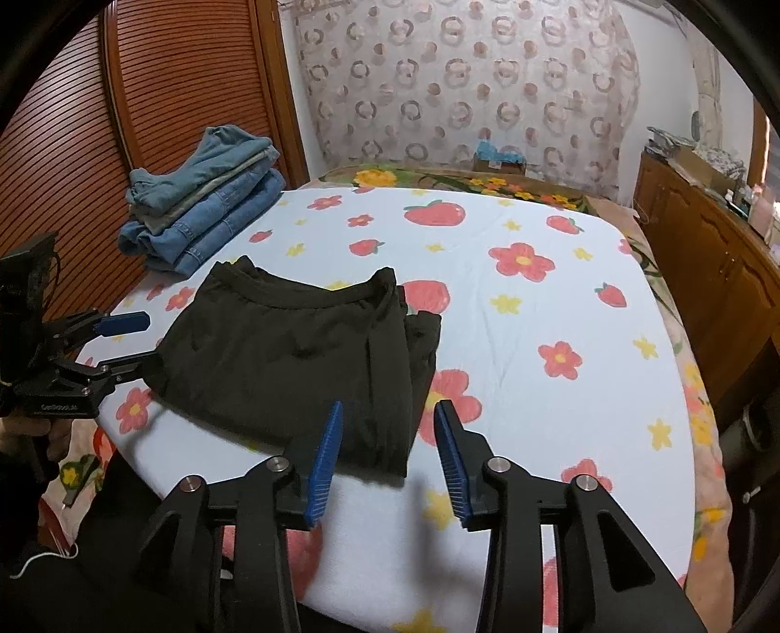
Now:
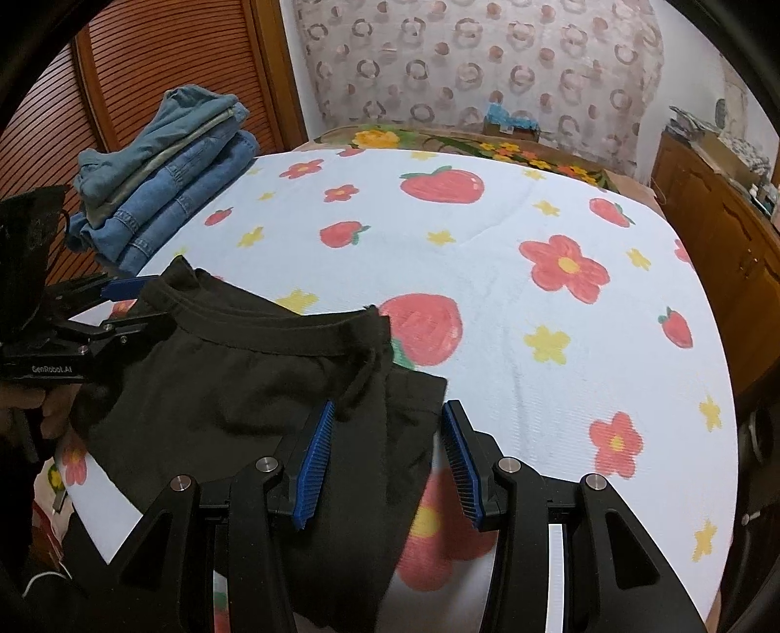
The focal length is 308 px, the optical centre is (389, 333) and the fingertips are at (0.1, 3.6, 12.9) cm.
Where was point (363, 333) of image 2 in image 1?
[384, 276]
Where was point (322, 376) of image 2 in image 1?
[362, 310]
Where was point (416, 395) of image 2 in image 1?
[423, 322]
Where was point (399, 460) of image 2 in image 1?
[415, 356]
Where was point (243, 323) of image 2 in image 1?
[307, 294]
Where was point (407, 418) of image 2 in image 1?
[419, 333]
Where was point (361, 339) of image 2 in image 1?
[383, 279]
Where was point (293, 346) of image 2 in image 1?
[342, 299]
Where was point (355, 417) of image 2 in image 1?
[382, 326]
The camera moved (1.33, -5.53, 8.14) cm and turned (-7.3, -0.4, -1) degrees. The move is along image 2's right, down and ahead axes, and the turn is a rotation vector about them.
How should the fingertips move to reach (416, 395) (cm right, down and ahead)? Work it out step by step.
In image 1: (423, 322)
Lens distortion: small
Without the rotation = (423, 322) rotated by (7.3, 0.4, 1) degrees = (426, 283)
Shift in y = 283 - 395 = -112 px
Pixels from centre = 283 - 333 = -50 px
Depth = (focal length * move down - pixels from centre * move ahead) / shift = (308 * (-5.53) - (-50) * 8.14) / (-112) = (-1703.24 - (-407)) / (-112) = -1296.24 / (-112) = 11.6 cm
Right of the camera = (x - centre x) * depth / focal length = (416 - 389) * 11.6 / 308 = 1.0 cm
Down from the camera = (y - centre y) * depth / focal length = (395 - 333) * 11.6 / 308 = 2.3 cm
From the fingertips = (right, down, depth) - fingertips = (1.0, 2.3, 11.6) - (0.1, 3.6, 12.9) = (0.9, -1.3, -1.3) cm
Would the fingertips close on that exact spot? maybe
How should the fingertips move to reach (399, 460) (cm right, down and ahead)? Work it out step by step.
In image 1: (415, 356)
Lens distortion: small
Without the rotation = (415, 356) rotated by (7.3, 0.4, 1) degrees = (417, 317)
Shift in y = 317 - 460 = -143 px
Pixels from centre = 317 - 333 = -16 px
Depth = (focal length * move down - pixels from centre * move ahead) / shift = (308 * (-5.53) - (-16) * 8.14) / (-143) = (-1703.24 - (-130.24)) / (-143) = -1573 / (-143) = 11.0 cm
Right of the camera: about 0.3 cm
Down from the camera: about 4.8 cm
From the fingertips = (right, down, depth) - fingertips = (0.3, 4.8, 11.0) - (0.1, 3.6, 12.9) = (0.2, 1.2, -1.9) cm
Would the fingertips close on that exact spot? yes
